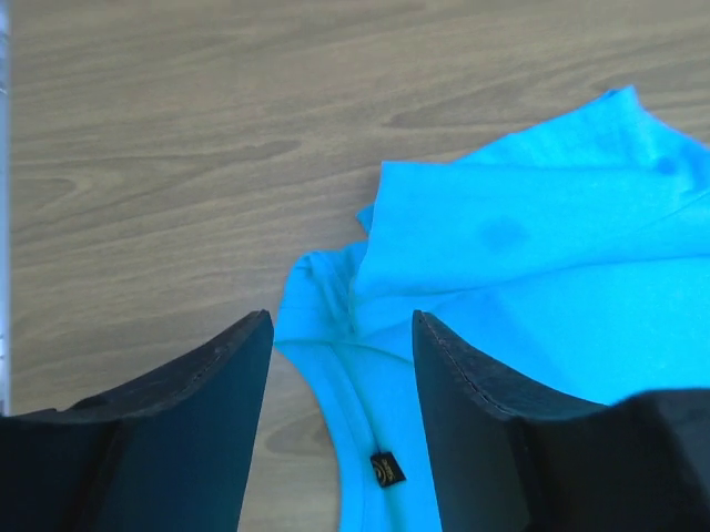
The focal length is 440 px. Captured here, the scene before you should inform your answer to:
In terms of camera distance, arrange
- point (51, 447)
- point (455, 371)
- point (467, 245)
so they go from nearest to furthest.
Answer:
1. point (51, 447)
2. point (455, 371)
3. point (467, 245)

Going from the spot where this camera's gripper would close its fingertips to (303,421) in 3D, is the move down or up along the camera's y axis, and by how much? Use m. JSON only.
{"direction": "down", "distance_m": 0.063}

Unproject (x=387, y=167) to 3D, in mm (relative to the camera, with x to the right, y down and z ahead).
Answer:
(16, -55, 229)

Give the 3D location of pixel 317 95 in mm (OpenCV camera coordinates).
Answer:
(-24, -104, 256)

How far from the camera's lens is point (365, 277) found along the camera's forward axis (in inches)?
8.05

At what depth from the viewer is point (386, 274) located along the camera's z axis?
205 millimetres

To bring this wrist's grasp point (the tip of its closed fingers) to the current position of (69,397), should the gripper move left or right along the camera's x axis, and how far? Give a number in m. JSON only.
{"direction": "left", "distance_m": 0.046}

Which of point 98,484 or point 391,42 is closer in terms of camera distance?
point 98,484

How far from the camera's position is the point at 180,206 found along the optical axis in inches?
9.87

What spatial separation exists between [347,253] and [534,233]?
97 millimetres

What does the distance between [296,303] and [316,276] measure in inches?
0.72

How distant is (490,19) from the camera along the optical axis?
256mm

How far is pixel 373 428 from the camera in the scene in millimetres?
225

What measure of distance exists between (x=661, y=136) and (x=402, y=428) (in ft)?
0.692

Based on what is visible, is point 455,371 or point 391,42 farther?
point 391,42

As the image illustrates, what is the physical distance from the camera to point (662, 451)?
49 millimetres

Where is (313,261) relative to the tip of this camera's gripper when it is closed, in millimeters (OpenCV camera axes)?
(-18, -22, 81)

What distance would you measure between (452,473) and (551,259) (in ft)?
0.510

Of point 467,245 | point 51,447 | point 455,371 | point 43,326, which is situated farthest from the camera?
point 43,326

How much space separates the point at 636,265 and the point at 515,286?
66 millimetres

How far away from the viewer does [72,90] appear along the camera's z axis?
265mm

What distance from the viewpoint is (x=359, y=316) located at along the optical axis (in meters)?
0.218

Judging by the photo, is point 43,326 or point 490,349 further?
point 43,326

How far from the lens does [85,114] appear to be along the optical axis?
10.31 inches

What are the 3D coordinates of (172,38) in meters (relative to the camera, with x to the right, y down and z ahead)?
(-0.115, -0.145, 0.266)

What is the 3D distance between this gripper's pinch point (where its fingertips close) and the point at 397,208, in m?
0.087

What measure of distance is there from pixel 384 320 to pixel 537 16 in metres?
0.203
